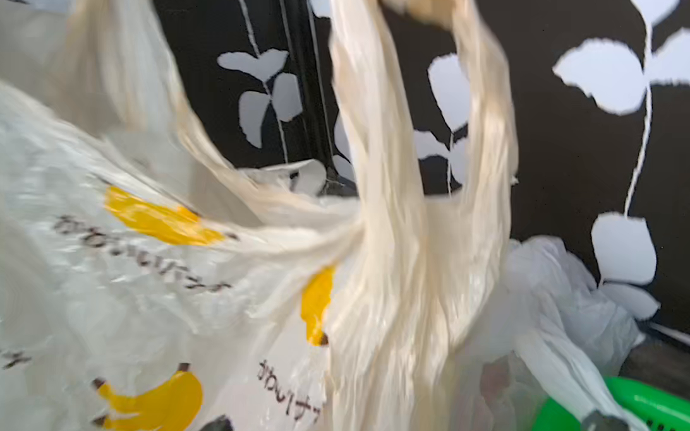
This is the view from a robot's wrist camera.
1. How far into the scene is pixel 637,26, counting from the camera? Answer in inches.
13.9 in.
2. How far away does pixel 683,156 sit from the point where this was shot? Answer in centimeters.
36.9 cm.
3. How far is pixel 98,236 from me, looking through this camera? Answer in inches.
8.8 in.
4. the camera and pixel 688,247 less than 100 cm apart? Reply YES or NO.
YES.
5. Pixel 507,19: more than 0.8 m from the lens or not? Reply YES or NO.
NO.
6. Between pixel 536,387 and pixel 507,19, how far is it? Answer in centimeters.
35.5 cm.
